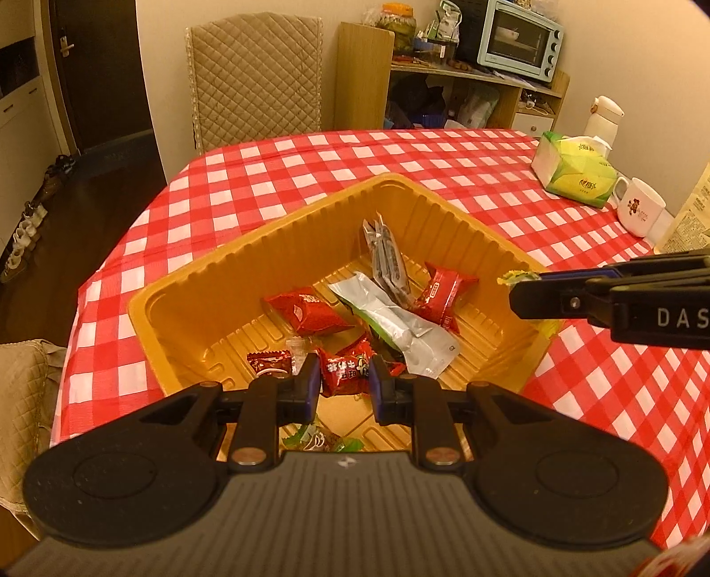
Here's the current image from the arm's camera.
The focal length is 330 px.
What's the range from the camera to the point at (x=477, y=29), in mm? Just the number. 878
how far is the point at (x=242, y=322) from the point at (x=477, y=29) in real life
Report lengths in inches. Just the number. 49.8
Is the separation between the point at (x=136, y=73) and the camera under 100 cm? no
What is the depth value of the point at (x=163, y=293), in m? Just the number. 0.208
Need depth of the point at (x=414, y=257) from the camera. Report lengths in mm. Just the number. 327
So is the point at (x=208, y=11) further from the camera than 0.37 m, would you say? yes
